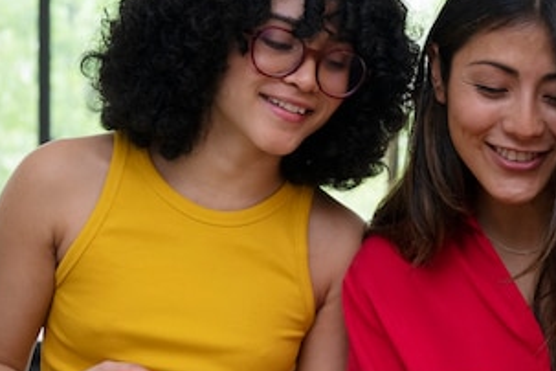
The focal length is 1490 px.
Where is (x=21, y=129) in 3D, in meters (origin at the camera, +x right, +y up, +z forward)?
(-1.23, 0.27, 7.26)

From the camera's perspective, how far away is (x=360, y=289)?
202 cm

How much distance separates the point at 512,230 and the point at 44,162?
2.14 ft

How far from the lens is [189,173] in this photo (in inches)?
83.0

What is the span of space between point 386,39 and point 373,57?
33mm

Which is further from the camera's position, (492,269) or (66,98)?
(66,98)

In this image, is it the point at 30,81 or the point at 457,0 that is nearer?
the point at 457,0

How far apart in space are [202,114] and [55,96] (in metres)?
5.23

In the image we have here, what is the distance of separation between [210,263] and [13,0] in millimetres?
5408

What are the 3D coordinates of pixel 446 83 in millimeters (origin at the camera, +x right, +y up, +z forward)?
(228, 138, 2019)

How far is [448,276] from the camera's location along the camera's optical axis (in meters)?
2.03

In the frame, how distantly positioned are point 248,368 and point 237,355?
0.02m

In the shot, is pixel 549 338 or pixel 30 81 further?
pixel 30 81

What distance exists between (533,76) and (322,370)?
511mm

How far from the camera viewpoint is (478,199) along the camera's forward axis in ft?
6.90

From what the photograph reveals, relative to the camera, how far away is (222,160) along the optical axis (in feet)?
6.86

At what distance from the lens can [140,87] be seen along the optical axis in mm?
2088

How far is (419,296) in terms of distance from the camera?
2.02 meters

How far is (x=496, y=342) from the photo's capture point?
198 cm

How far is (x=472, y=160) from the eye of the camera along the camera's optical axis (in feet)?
6.44

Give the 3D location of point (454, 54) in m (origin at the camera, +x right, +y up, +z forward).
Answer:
(0.23, 0.17, 1.99)
